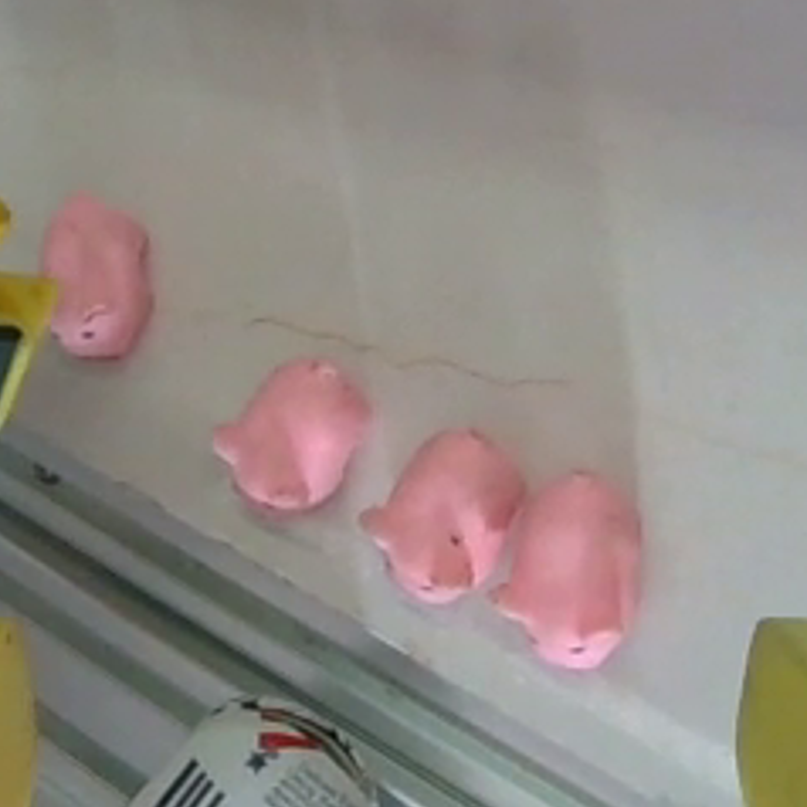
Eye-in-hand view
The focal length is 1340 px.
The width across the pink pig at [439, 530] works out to 43 mm.
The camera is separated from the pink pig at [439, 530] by 331 mm.
